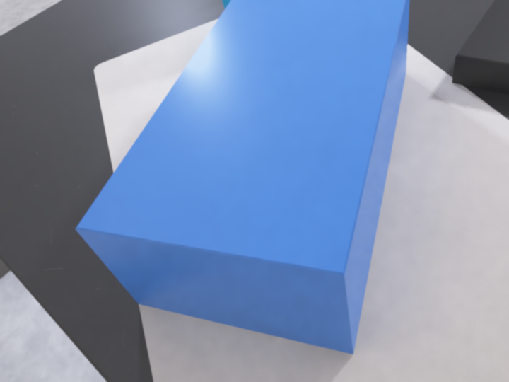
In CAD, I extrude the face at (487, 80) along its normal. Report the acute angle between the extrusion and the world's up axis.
90 deg
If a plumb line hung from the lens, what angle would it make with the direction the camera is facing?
43 deg
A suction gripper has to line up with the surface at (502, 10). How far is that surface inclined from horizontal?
0 deg
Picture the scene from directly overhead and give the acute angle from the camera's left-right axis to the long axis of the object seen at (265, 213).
72 deg
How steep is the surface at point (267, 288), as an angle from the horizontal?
90 deg
